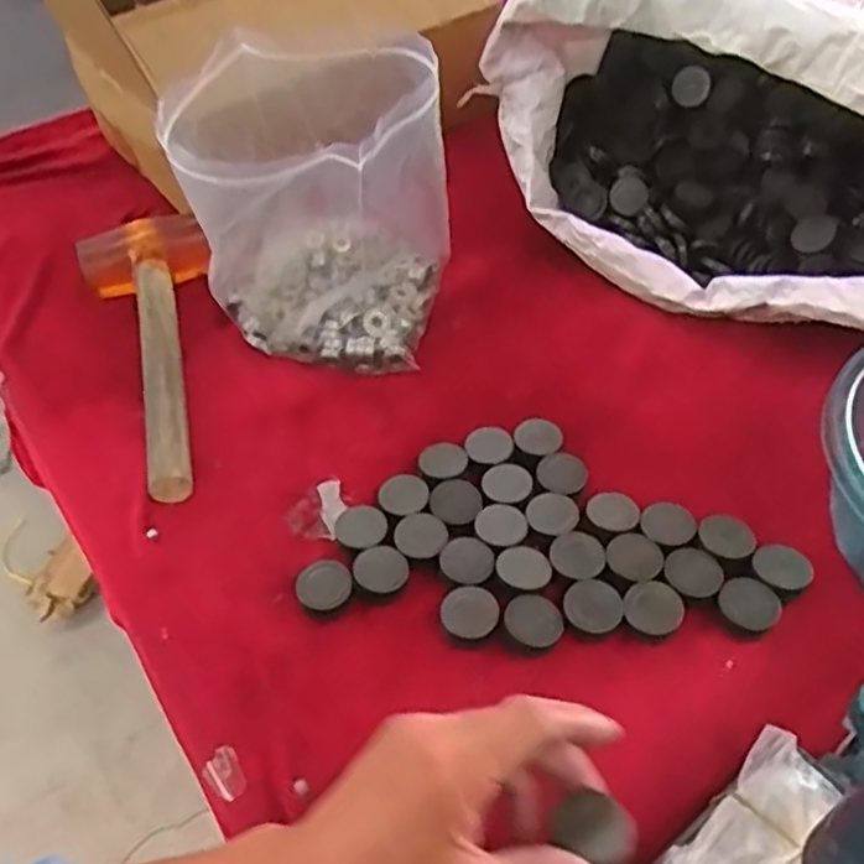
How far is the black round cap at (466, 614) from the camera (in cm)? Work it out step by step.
Endpoints: (439, 613), (500, 613)
Actual span ~ 3.5 cm
Span in the image = 500 - 439 = 61 px
Focal length ~ 810 px
Depth = focal length * actual span / span in the image = 810 * 3.5 / 61 = 46.5 cm
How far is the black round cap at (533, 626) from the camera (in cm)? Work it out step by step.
Endpoints: (502, 622), (563, 622)
Actual span ~ 3.4 cm
Span in the image = 563 - 502 = 61 px
Depth = focal length * actual span / span in the image = 810 * 3.4 / 61 = 45.1 cm
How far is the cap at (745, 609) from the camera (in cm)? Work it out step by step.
Endpoints: (717, 605), (782, 605)
Actual span ~ 3.7 cm
Span in the image = 782 - 717 = 65 px
Depth = focal length * actual span / span in the image = 810 * 3.7 / 65 = 46.1 cm
